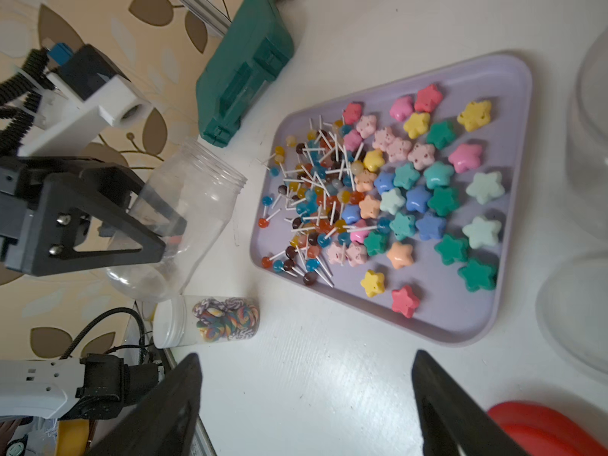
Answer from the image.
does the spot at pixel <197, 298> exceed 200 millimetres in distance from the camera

Yes.

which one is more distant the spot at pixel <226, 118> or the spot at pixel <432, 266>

spot at pixel <226, 118>

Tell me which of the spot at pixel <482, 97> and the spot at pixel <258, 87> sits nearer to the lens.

spot at pixel <482, 97>

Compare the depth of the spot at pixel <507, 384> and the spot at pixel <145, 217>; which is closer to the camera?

spot at pixel <507, 384>

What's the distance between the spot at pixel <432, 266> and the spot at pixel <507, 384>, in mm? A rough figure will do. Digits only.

85

